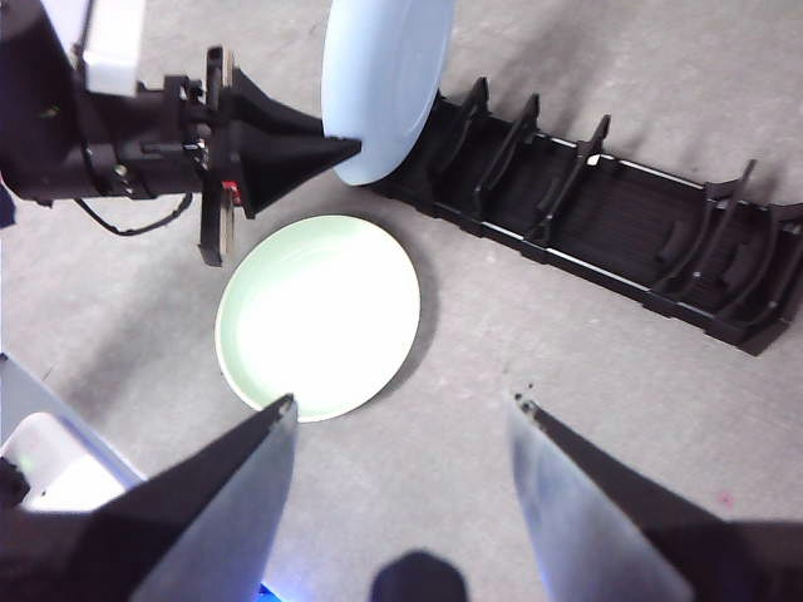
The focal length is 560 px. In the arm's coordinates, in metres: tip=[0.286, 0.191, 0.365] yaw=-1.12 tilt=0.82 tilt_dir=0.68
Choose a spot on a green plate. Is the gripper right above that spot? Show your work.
Green plate: at (319, 310)
Going straight down, the gripper lands at: (510, 510)
Offset right in the image ≈ -0.171 m
Offset up in the image ≈ 0.182 m
Image right, in the arm's axes = (cos(yaw), sin(yaw)) = (cos(-1.12), sin(-1.12)) = (0.436, -0.900)
Image up, in the arm's axes = (-sin(yaw), cos(yaw)) = (0.900, 0.436)
Move = offset right × image right + offset up × image up = -0.171 × (0.436, -0.900) + 0.182 × (0.900, 0.436) = (0.089, 0.233) m
Goal = tip + move = (0.286, 0.191) + (0.089, 0.233) = (0.375, 0.424) m
Distance to move = √(0.089² + 0.233²) = 0.249 m
Lined up (within 0.02 m)? 0.249 ≥ 0.02, so no
